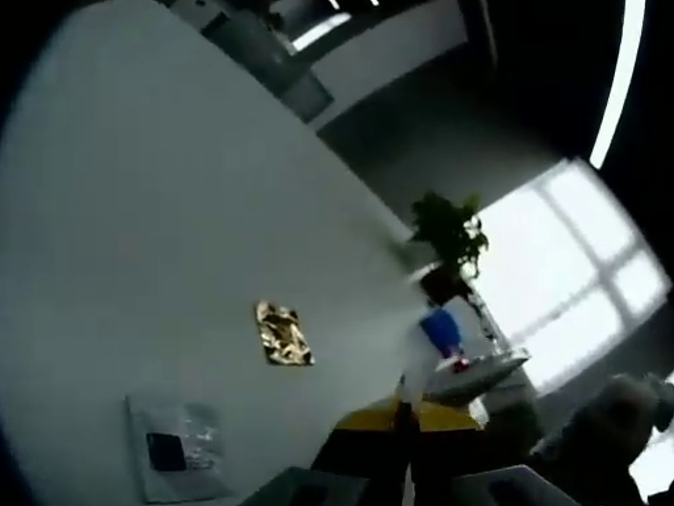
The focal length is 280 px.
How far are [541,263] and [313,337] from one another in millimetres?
2373

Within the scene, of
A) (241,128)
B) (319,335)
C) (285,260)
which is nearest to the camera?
(319,335)

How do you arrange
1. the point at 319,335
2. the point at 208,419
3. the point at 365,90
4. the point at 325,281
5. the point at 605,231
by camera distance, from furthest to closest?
the point at 365,90, the point at 605,231, the point at 325,281, the point at 319,335, the point at 208,419

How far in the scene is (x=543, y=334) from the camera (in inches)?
68.80

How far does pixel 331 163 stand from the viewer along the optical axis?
101.8 centimetres

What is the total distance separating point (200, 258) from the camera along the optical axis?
236 mm

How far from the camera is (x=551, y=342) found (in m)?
1.690

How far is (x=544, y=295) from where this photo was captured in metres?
1.826

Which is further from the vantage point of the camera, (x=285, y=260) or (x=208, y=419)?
(x=285, y=260)

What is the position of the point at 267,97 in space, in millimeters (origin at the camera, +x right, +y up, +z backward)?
(-258, 518, -817)

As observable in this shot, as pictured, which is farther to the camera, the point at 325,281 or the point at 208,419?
the point at 325,281

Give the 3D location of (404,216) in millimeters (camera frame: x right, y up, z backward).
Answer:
(634, 359, -2609)

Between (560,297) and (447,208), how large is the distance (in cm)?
166.5

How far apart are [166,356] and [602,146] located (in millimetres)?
2661

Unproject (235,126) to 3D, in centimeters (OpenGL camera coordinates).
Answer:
(-20.4, 24.1, -47.4)

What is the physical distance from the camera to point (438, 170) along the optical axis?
2540mm

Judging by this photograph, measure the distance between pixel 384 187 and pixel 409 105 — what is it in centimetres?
108.8

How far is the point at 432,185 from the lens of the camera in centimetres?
253.3

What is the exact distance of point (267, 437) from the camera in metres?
0.168

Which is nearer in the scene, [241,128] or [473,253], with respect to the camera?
[241,128]

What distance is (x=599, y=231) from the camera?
165.7 centimetres

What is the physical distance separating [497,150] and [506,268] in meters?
1.214
